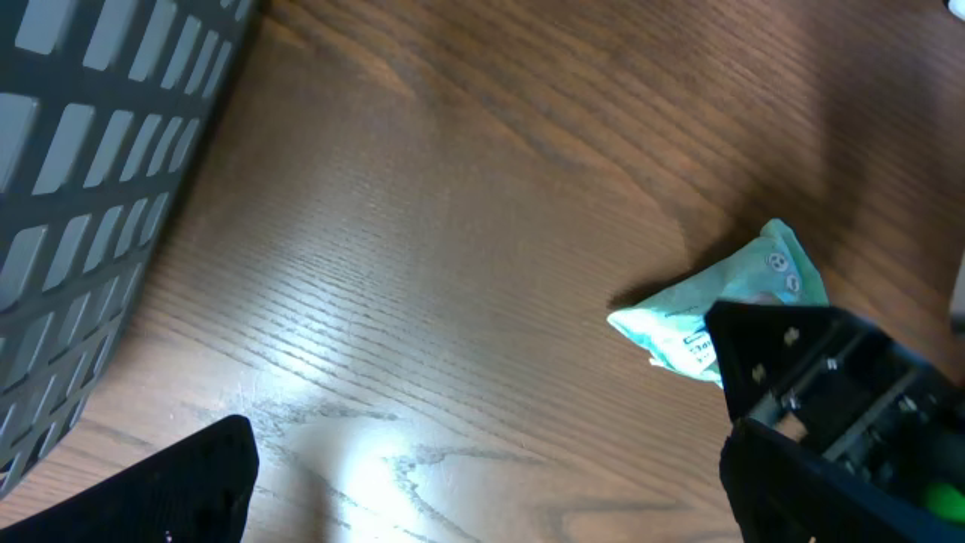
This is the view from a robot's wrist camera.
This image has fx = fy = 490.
TCP to the teal packet along tool axis: 18.5 cm
the teal packet horizontal offset from tool tip: 16.3 cm to the right
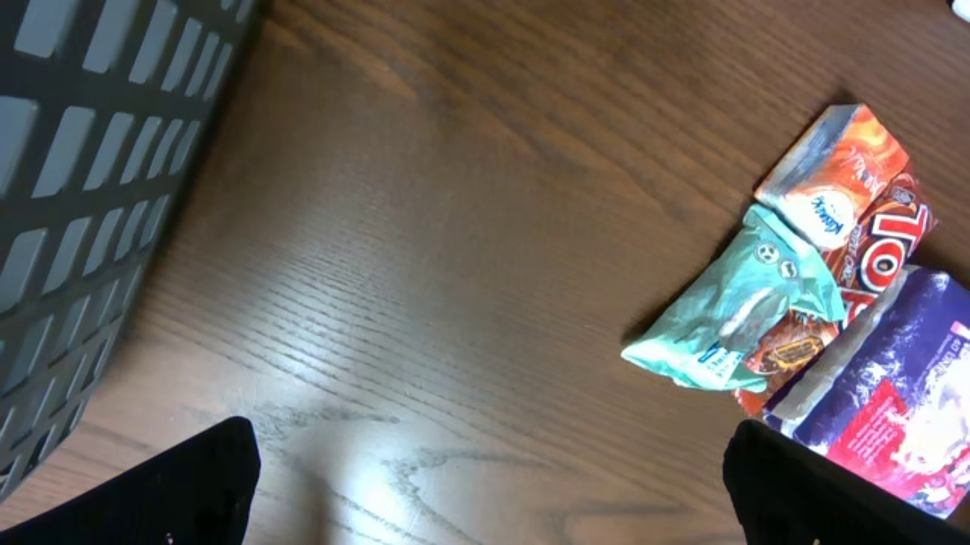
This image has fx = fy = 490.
TCP to the green packet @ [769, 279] along tool axis: 18.1 cm
the green packet horizontal offset from tool tip: 16.2 cm to the right
